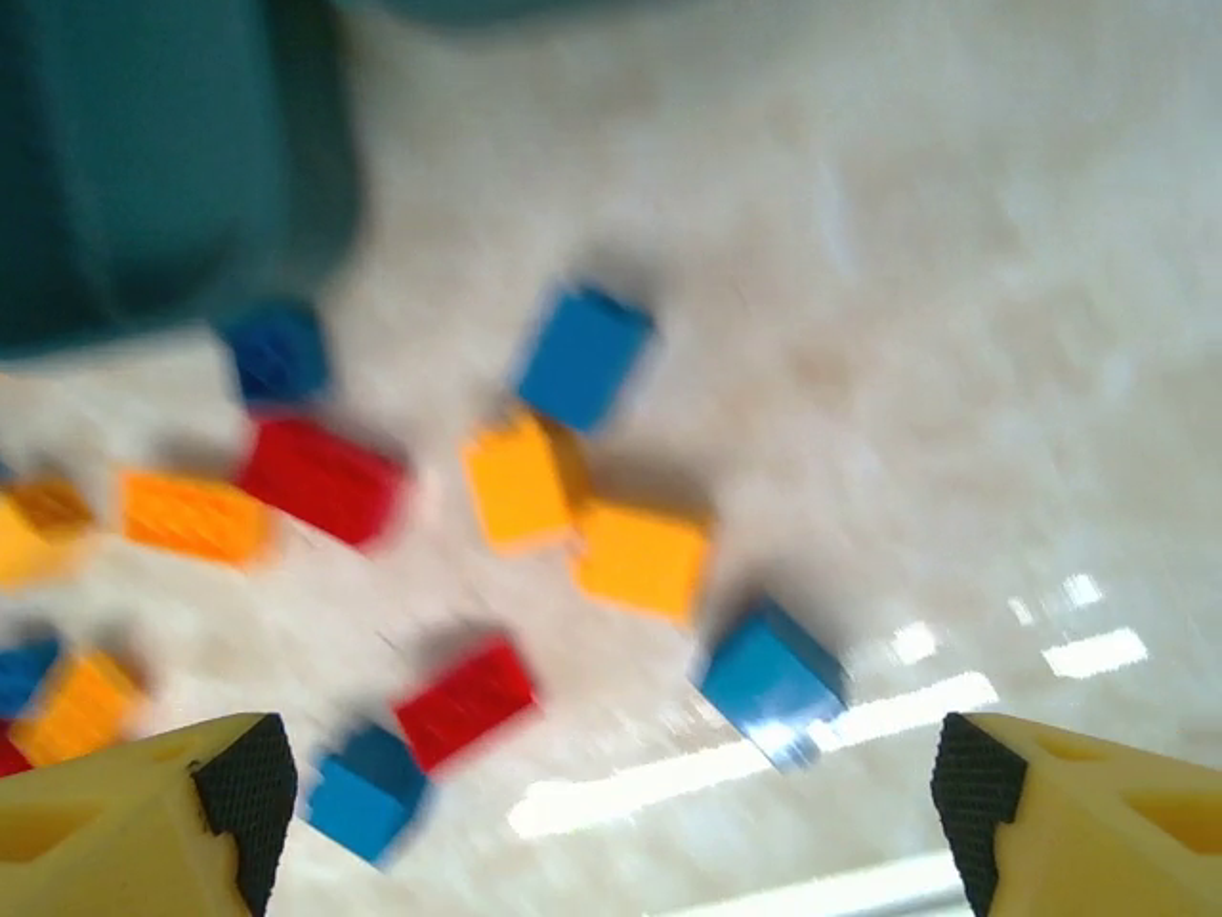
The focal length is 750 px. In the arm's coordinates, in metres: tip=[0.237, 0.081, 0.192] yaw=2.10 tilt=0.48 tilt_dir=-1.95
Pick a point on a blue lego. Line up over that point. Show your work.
Blue lego: at (592, 339)
Where the gripper would land: (766, 529)
Gap right in the image ≈ -0.052 m
Gap up in the image ≈ 0.064 m
Image right, in the arm's axes = (cos(yaw), sin(yaw)) = (cos(2.10), sin(2.10)) = (-0.505, 0.863)
Image up, in the arm's axes = (-sin(yaw), cos(yaw)) = (-0.863, -0.505)
Move = gap right × image right + gap up × image up = -0.052 × (-0.505, 0.863) + 0.064 × (-0.863, -0.505) = (-0.029, -0.077) m
New position = tip + move = (0.237, 0.081) + (-0.029, -0.077) = (0.208, 0.004) m
Distance to move = √((-0.029)² + (-0.077)²) = 0.082 m
Lined up before moving (within 0.02 m)? 0.082 ≥ 0.02, so no
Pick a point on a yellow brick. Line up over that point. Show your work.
Yellow brick: at (527, 478)
Where the gripper would land: (766, 529)
Gap right in the image ≈ -0.075 m
Gap up in the image ≈ 0.018 m
Image right, in the arm's axes = (cos(yaw), sin(yaw)) = (cos(2.10), sin(2.10)) = (-0.505, 0.863)
Image up, in the arm's axes = (-sin(yaw), cos(yaw)) = (-0.863, -0.505)
Move = gap right × image right + gap up × image up = -0.075 × (-0.505, 0.863) + 0.018 × (-0.863, -0.505) = (0.022, -0.074) m
New position = tip + move = (0.237, 0.081) + (0.022, -0.074) = (0.259, 0.007) m
Distance to move = √(0.022² + (-0.074)²) = 0.077 m
Lined up before moving (within 0.02 m)? 0.077 ≥ 0.02, so no
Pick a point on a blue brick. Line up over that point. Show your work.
Blue brick: at (367, 797)
Where the gripper would land: (766, 529)
Gap right in the image ≈ -0.144 m
Gap up in the image ≈ -0.104 m
Image right, in the arm's axes = (cos(yaw), sin(yaw)) = (cos(2.10), sin(2.10)) = (-0.505, 0.863)
Image up, in the arm's axes = (-sin(yaw), cos(yaw)) = (-0.863, -0.505)
Move = gap right × image right + gap up × image up = -0.144 × (-0.505, 0.863) + (-0.104) × (-0.863, -0.505) = (0.162, -0.072) m
New position = tip + move = (0.237, 0.081) + (0.162, -0.072) = (0.399, 0.009) m
Distance to move = √(0.162² + (-0.072)²) = 0.177 m
Lined up before moving (within 0.02 m)? 0.177 ≥ 0.02, so no
